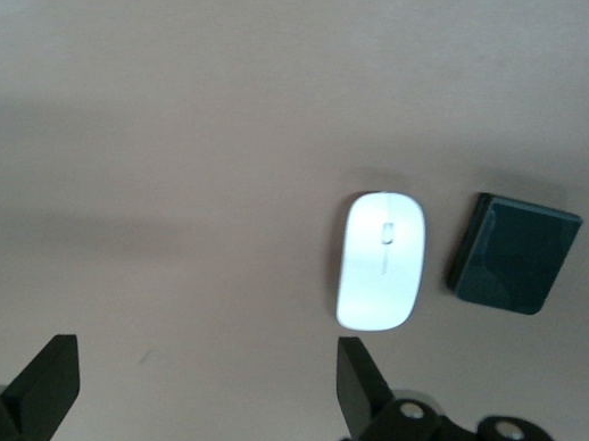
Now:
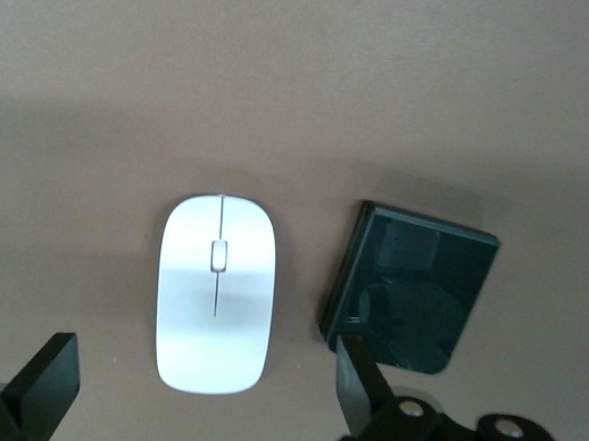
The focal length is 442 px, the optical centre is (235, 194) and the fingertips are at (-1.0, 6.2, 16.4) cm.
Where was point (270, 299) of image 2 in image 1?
[419, 264]
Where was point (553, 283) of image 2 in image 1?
out of view
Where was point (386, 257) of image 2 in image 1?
[498, 232]
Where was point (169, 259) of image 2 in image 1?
[353, 237]
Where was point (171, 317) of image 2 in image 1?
[352, 277]
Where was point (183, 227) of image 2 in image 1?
[362, 215]
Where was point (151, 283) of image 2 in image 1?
[335, 254]
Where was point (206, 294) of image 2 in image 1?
[376, 260]
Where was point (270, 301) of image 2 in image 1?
[419, 266]
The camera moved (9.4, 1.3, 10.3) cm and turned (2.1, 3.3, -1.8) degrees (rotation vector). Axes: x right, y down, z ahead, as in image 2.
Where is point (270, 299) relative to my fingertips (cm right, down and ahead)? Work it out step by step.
Match in image 1: (419, 264)
Lens distortion: small
With the camera's turn undone = (419, 264) rotated by (-2.1, -3.3, 1.8) degrees = (388, 284)
Parallax in x = 388 − 270 = 118 px
Pixels from centre = 388 − 235 = 153 px
Depth = (focal length × move right − pixels from centre × move ahead) ÷ parallax = (442 × 9.4 − 153 × 10.3) ÷ 118 = (4154.8 − 1575.9) ÷ 118 = 2578.9 ÷ 118 = 21.9 cm
Right of the camera = (x − centre x) × depth ÷ focal length = (270 − 235) × 21.9 ÷ 442 = 1.7 cm
Down from the camera = (y − centre y) × depth ÷ focal length = (299 − 194) × 21.9 ÷ 442 = 5.2 cm
From the fingertips = (right, down, depth) − fingertips = (1.7, 5.2, 21.9) − (-1.0, 6.2, 16.4) = (2.7, -1.0, 5.5) cm
Between the fingers? no
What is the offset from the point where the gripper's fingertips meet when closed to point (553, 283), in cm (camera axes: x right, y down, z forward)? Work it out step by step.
Match in image 1: out of view, so can't triangulate
Depth by eye ≈ 24.0 cm
Right of the camera ≈ 17.5 cm
Down from the camera ≈ 4.9 cm
From the fingertips = (right, down, depth) − fingertips = (17.5, 4.9, 24.0) − (-1.0, 6.2, 16.4) = (18.5, -1.3, 7.6) cm
Between the fingers? no
